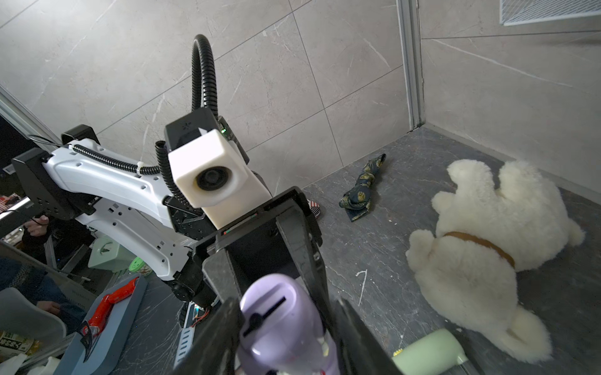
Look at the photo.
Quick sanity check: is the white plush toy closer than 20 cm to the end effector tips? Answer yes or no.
No
